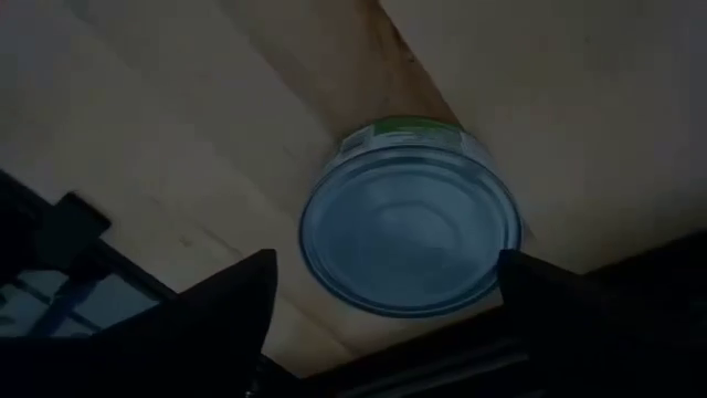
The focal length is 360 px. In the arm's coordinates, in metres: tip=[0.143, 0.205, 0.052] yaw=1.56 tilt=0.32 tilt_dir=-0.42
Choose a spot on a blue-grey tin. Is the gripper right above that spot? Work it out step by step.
Blue-grey tin: at (411, 230)
Where the gripper would land: (391, 218)
Error right in the picture ≈ 0.008 m
Error up in the picture ≈ -0.005 m
Picture right, in the arm's axes = (cos(yaw), sin(yaw)) = (cos(1.56), sin(1.56)) = (0.011, 1.000)
Picture up, in the arm's axes = (-sin(yaw), cos(yaw)) = (-1.000, 0.011)
Move = error right × picture right + error up × picture up = 0.008 × (0.011, 1.000) + (-0.005) × (-1.000, 0.011) = (0.005, 0.008) m
Goal = tip + move = (0.143, 0.205) + (0.005, 0.008) = (0.148, 0.213) m
Length of the move = √(0.005² + 0.008²) = 0.009 m
Lined up (within 0.02 m)? 0.009 < 0.02, so yes
